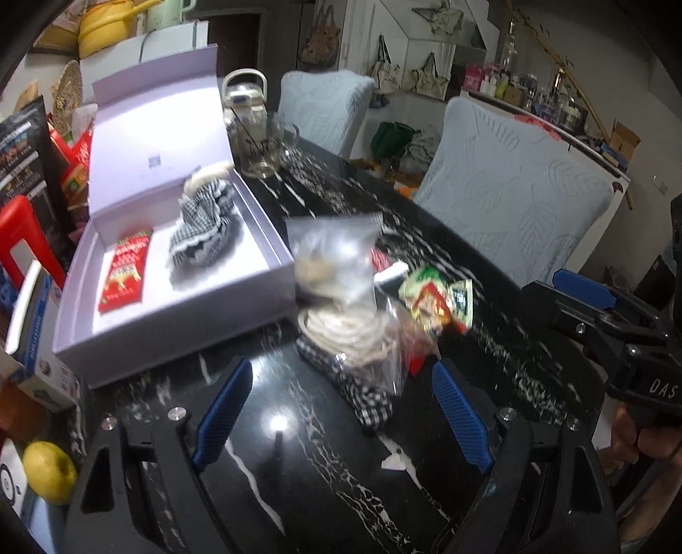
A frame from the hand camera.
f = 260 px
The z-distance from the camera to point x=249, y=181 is 0.407 metres.
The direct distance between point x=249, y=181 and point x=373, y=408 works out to 0.404 metres.
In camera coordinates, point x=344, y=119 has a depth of 0.527 metres.
